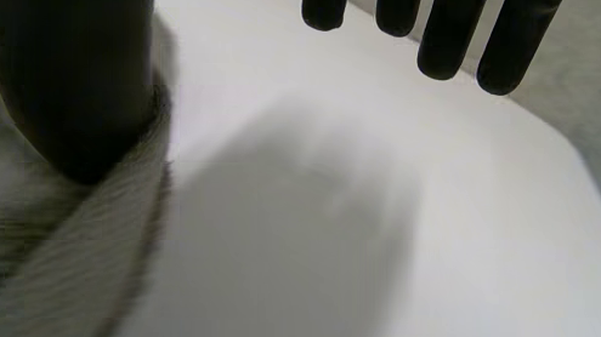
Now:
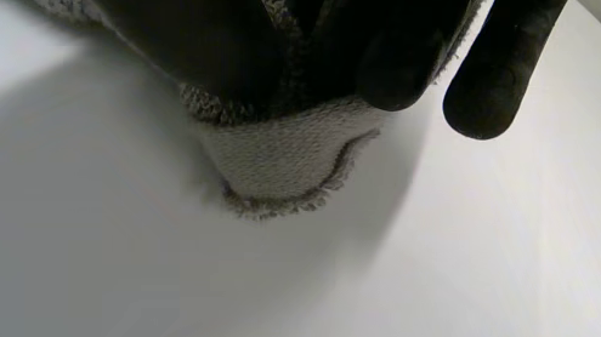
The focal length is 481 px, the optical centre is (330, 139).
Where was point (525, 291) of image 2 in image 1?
out of view
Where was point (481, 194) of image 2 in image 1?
out of view
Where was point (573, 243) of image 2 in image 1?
out of view
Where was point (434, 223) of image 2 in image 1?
out of view
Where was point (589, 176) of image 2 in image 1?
out of view
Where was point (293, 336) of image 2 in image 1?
out of view
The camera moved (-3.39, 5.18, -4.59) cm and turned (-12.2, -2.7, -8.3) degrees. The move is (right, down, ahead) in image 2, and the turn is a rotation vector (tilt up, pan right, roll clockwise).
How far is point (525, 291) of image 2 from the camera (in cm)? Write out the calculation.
Same point in image 1: out of view, so can't triangulate
Depth: about 18.7 cm
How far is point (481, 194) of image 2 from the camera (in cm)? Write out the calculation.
Same point in image 1: out of view, so can't triangulate
Depth: about 20.0 cm
